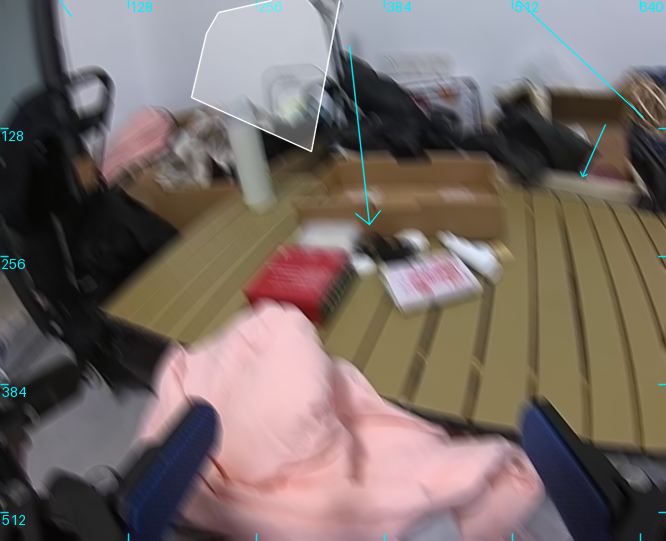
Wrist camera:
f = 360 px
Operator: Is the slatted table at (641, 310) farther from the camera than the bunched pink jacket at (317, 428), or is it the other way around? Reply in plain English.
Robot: The slatted table.
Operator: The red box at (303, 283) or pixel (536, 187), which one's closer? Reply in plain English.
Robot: The red box at (303, 283) is closer to the camera.
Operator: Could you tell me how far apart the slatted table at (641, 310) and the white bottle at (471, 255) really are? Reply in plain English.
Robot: Close to 243 mm.
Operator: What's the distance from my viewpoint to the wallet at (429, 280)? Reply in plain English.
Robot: Somewhere near 417 mm.
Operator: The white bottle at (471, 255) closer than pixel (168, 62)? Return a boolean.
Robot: true
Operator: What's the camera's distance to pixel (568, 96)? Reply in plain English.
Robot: Maybe 598 mm.
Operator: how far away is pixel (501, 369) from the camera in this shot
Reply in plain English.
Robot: 318 mm from the camera.
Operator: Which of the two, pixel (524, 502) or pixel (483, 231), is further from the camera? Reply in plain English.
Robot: My answer is pixel (483, 231).
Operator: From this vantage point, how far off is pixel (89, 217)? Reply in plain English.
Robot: Maybe 875 mm.
